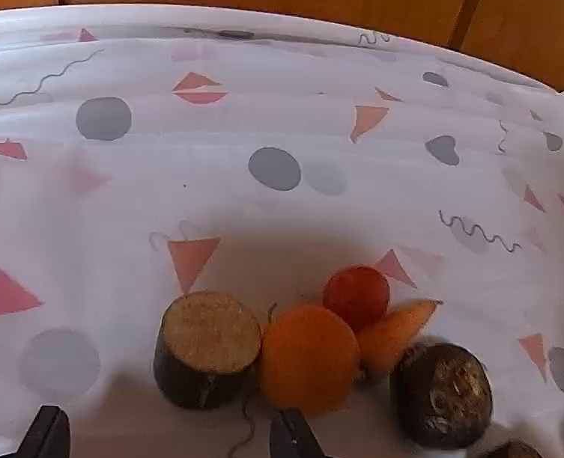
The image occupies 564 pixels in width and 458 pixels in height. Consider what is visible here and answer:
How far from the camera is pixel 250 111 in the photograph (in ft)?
0.865

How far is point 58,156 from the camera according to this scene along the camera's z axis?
0.216m

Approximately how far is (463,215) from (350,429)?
173 mm

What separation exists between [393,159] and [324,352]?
183 mm

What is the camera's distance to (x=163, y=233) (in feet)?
0.668

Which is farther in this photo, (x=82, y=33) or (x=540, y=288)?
(x=82, y=33)

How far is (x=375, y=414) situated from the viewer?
0.169 metres

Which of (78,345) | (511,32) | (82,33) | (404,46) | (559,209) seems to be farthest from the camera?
(511,32)

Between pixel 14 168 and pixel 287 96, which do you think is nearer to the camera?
pixel 14 168

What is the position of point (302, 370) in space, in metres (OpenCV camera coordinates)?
(0.008, 0.045, 0.144)

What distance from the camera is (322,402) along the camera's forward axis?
0.147m

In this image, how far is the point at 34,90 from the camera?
0.256m

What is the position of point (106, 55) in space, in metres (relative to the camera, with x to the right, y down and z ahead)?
(-0.118, -0.129, 0.298)

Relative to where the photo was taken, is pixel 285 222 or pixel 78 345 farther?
pixel 285 222

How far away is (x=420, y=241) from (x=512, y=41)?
14.25 inches

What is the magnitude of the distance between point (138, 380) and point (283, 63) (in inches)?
10.58

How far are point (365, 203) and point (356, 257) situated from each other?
0.044 metres

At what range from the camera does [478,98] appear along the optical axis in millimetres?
418

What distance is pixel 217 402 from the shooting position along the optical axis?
14.7 centimetres

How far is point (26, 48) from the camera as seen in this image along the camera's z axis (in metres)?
0.292

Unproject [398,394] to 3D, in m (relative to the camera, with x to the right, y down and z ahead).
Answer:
(0.049, 0.063, 0.171)

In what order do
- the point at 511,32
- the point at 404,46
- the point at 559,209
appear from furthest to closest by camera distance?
the point at 511,32, the point at 404,46, the point at 559,209

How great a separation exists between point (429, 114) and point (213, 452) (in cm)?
26.5
